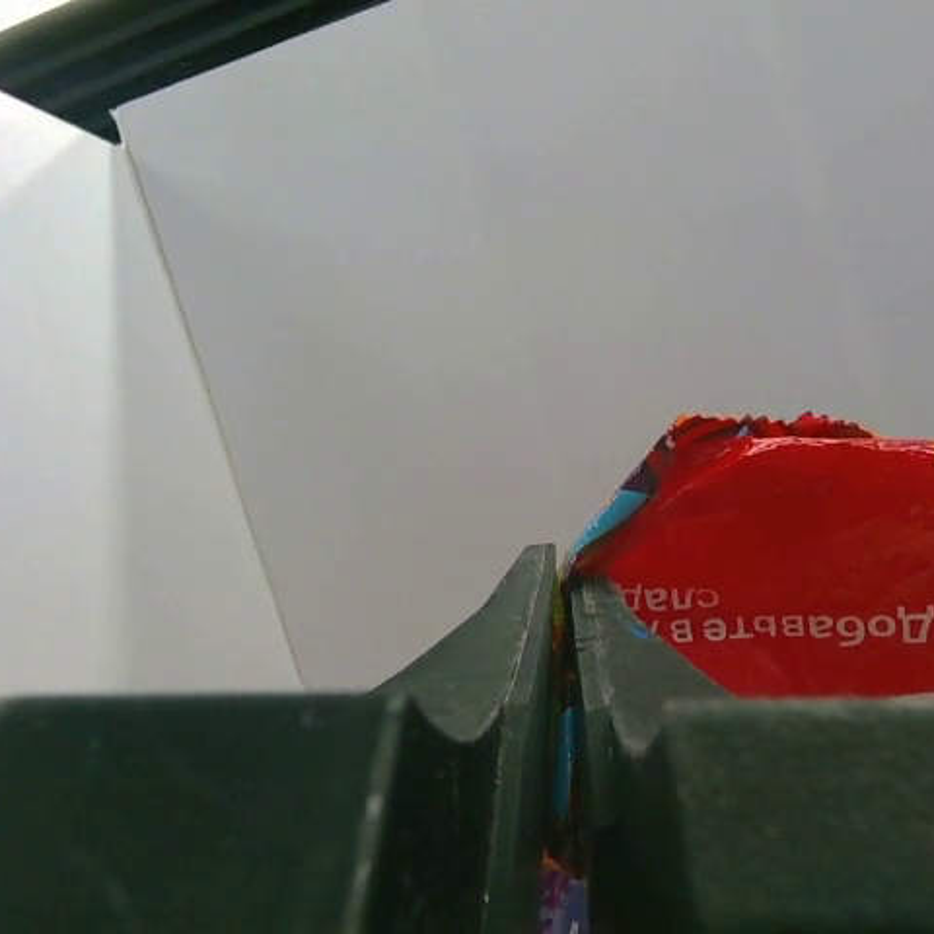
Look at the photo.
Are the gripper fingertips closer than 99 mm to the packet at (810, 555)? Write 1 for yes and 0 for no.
1
